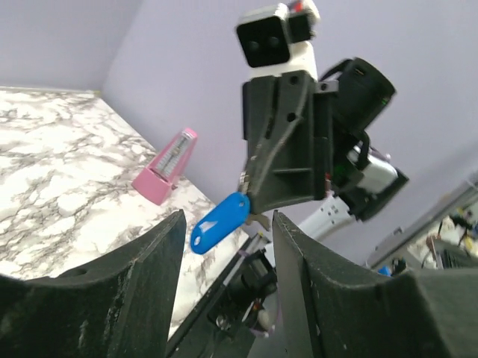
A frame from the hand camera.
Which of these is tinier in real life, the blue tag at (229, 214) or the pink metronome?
the blue tag

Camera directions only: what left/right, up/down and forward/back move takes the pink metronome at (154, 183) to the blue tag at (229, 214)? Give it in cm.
right 21.2 cm; down 1.6 cm; back 57.9 cm

